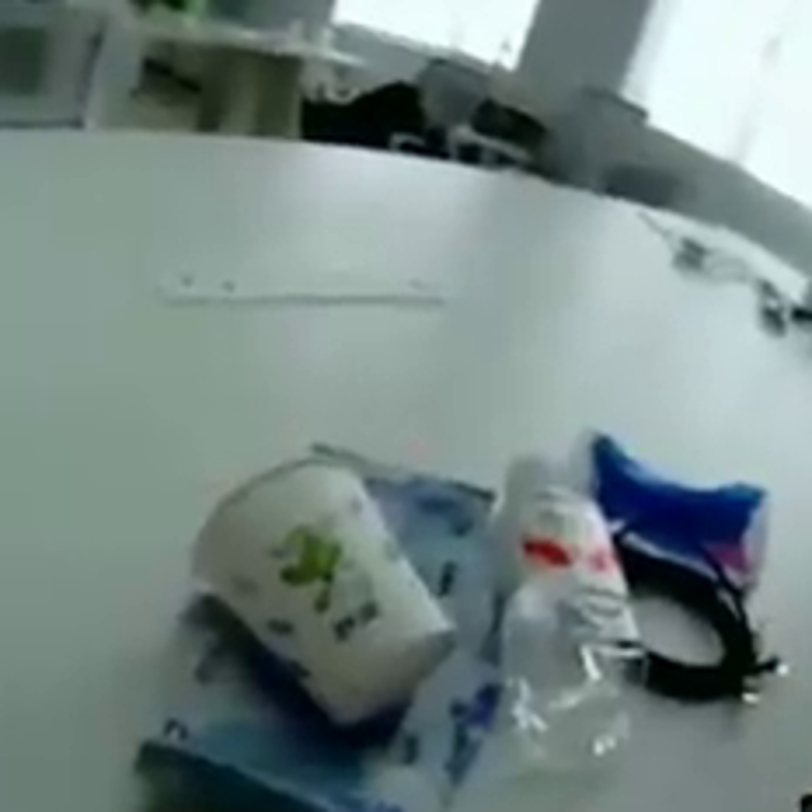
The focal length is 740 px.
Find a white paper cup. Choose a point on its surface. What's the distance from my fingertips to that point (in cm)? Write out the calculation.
Where the fingertips would meet: pixel (343, 781), depth ≈ 12.4 cm
White paper cup: pixel (297, 552), depth ≈ 25.0 cm
Forward = object depth - fingertip depth = 25.0 - 12.4 = 12.6 cm
Right of the fingertips ≈ -1.8 cm
Down from the fingertips ≈ -3.1 cm
Straight-line distance = sqrt(forward^2 + right^2 + down^2) = sqrt(12.6^2 + (-1.8)^2 + (-3.1)^2) = 13.1 cm
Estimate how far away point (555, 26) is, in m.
2.752
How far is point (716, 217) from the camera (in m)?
2.381
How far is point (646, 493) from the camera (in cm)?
43.7
